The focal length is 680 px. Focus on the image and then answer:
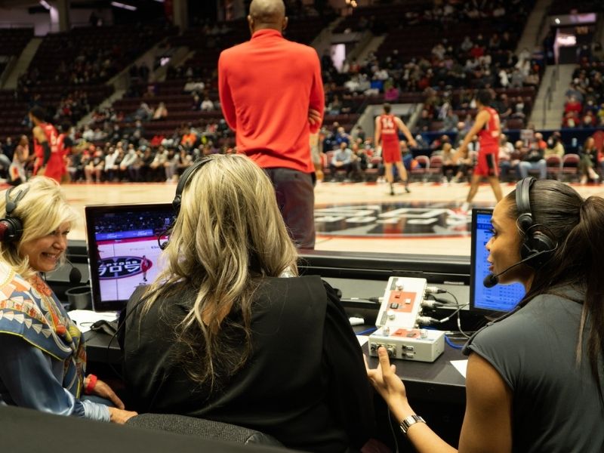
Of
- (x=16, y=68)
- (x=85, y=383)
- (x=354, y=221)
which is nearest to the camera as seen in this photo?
(x=85, y=383)

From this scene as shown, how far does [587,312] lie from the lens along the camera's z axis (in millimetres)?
1246

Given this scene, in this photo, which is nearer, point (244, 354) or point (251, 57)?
point (244, 354)

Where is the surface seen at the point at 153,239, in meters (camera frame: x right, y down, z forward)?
(-0.61, 0.05, 2.78)

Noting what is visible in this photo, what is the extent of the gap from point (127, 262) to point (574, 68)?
58.0ft

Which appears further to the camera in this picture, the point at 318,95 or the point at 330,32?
the point at 330,32

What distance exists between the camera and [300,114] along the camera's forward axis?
3312 millimetres

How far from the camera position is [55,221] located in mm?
2029

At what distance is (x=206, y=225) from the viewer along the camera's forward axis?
57.7 inches

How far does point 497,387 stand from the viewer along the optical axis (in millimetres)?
1202

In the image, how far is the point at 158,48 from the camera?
25594mm

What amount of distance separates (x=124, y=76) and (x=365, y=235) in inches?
807

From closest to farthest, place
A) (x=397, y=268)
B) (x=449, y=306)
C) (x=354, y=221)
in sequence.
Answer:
(x=449, y=306) < (x=397, y=268) < (x=354, y=221)

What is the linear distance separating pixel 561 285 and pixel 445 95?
53.5 feet

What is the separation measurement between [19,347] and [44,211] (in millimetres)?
490

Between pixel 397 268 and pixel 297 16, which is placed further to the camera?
pixel 297 16

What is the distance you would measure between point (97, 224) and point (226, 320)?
1.48 meters

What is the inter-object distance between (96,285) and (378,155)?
1212 centimetres

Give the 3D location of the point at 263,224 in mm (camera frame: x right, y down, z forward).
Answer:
(-85, -4, 1512)

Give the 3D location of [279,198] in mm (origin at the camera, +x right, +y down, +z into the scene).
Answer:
(-110, -136, 3361)

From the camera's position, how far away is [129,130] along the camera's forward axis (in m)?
20.1

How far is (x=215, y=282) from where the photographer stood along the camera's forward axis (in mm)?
1438

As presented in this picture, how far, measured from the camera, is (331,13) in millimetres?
22156
